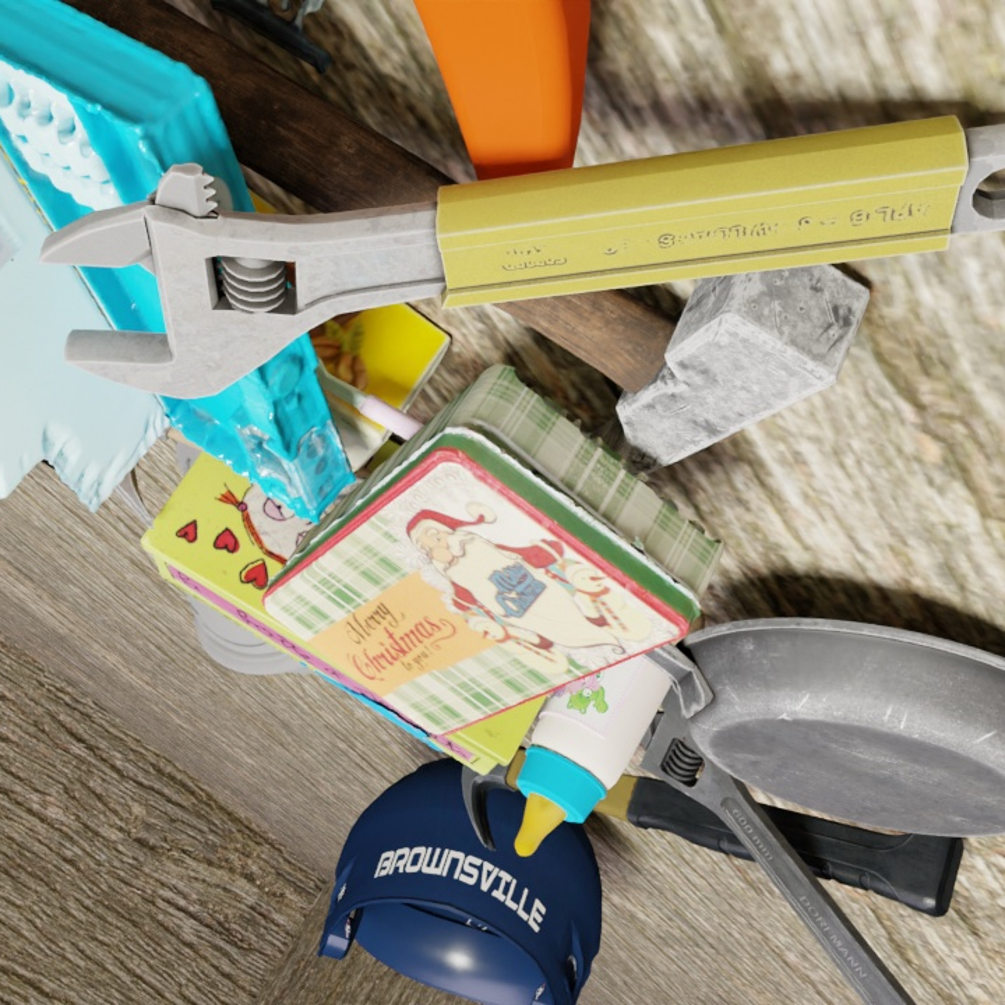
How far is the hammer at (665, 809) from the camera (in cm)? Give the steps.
Opposite edges: (463, 793), (959, 872)
Physical size across the line of sight ~ 31.3 cm
Size in the image = sqrt((959 - 463)**2 + (872 - 793)**2) = 502 px
Focal length ~ 1280 px
Distance from the camera = focal length * physical size / size in the image = 1280 * 31.3 / 502 = 79.8 cm
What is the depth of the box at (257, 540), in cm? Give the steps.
Opposite edges: (167, 499), (519, 744)
Physical size across the line of sight ~ 23.0 cm
Size in the image = sqrt((519 - 167)**2 + (744 - 499)**2) = 429 px
Distance from the camera = focal length * physical size / size in the image = 1280 * 23.0 / 429 = 68.6 cm
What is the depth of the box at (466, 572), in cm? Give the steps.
Opposite edges: (424, 426), (681, 639)
Physical size across the line of sight ~ 13.6 cm
Size in the image = sqrt((681 - 424)**2 + (639 - 426)**2) = 334 px
Distance from the camera = focal length * physical size / size in the image = 1280 * 13.6 / 334 = 52.1 cm
